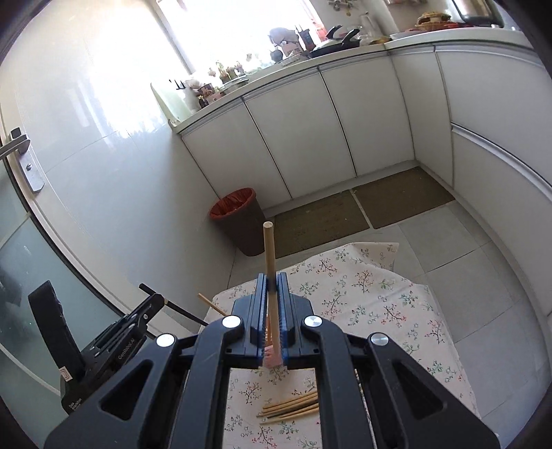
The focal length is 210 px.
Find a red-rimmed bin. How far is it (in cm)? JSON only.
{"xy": [238, 214], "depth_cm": 98.4}
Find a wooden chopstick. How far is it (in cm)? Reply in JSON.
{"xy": [313, 409], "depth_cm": 28.3}
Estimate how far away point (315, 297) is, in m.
0.485
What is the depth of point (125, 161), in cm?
63.3
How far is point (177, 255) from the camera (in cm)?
79.3
